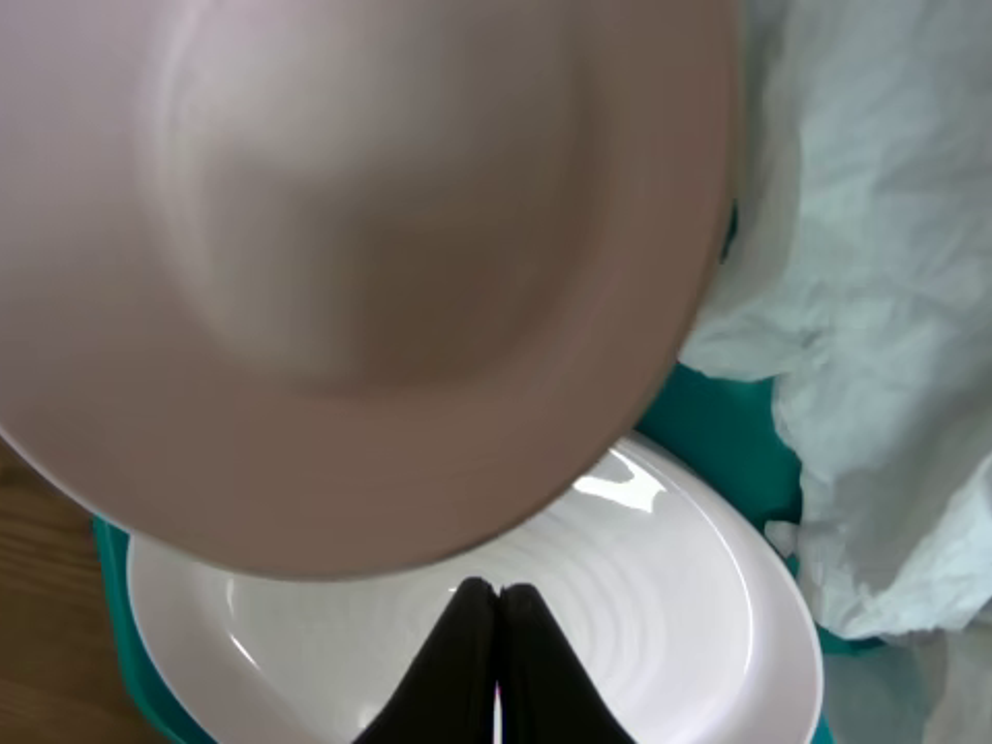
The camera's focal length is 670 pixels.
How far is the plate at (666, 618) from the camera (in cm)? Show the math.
Real size ≈ 17.2 cm
Opposite edges: (129, 590), (796, 590)
Size in pixels = 796 - 129 = 667 px
Distance from the camera = focal length * real size / size in pixels = 670 * 17.2 / 667 = 17.3 cm
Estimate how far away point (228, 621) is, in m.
0.21
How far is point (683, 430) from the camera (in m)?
0.16
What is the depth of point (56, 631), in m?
0.24
